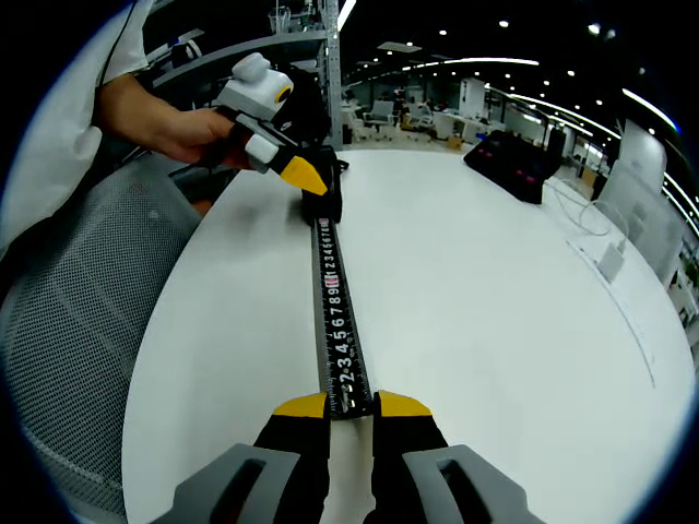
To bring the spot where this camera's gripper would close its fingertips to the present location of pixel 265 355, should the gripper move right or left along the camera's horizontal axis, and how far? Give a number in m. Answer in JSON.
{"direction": "left", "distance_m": 0.064}

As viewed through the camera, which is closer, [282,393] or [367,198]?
[282,393]

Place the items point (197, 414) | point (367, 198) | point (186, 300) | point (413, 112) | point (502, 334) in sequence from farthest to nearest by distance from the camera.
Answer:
point (413, 112) → point (367, 198) → point (186, 300) → point (502, 334) → point (197, 414)

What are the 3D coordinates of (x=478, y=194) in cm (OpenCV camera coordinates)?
(21.9, -14.3, 34.2)

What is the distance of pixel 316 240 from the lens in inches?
8.85

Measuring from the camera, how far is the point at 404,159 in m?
0.478

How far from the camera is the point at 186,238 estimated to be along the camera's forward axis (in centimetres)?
28.8

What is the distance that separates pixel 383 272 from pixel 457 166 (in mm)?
426

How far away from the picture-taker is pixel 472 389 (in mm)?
122

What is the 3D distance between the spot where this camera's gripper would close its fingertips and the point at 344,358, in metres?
0.017

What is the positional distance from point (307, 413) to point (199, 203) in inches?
45.67

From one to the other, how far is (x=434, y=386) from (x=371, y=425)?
4.6 centimetres

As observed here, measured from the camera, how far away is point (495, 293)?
17.8 centimetres

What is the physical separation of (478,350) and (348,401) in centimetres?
9.8

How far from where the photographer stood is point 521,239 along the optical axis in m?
0.239

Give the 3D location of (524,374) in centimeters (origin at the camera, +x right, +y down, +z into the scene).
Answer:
(12.5, 7.1, 12.2)

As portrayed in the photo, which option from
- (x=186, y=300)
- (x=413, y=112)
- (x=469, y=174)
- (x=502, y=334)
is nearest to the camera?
(x=502, y=334)

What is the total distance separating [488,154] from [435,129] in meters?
4.521

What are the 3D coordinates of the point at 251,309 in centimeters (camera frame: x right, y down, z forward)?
(-8.2, 2.7, 17.5)

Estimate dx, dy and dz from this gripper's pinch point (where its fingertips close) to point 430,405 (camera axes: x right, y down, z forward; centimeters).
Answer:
(4.3, 1.6, -0.7)

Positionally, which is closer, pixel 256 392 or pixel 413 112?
pixel 256 392

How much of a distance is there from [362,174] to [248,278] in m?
0.305

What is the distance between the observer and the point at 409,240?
23.9cm

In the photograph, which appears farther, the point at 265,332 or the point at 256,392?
the point at 265,332

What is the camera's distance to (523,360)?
0.428 feet

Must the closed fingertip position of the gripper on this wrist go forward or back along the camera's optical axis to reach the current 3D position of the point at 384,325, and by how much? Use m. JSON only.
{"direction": "forward", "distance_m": 0.036}

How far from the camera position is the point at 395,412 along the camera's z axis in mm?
84
